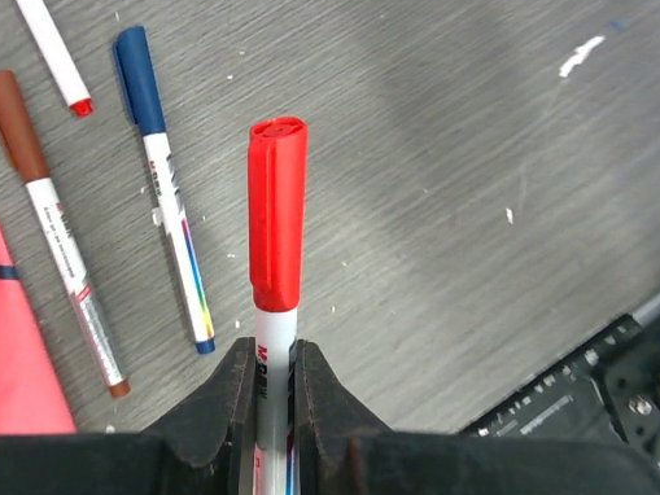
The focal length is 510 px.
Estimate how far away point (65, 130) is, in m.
0.210
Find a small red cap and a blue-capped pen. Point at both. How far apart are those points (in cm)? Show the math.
Small red cap: pixel (83, 109), depth ≈ 20.5 cm
Blue-capped pen: pixel (131, 55), depth ≈ 20.3 cm
Gap in the image plane ≈ 2.9 cm
Depth gap = 20.5 - 20.3 = 0.2 cm
Straight-line distance = √(gap in the image plane² + depth gap²) = √(2.9² + 0.2²) = 2.9 cm
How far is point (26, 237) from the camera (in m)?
0.214
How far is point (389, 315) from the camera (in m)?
0.268
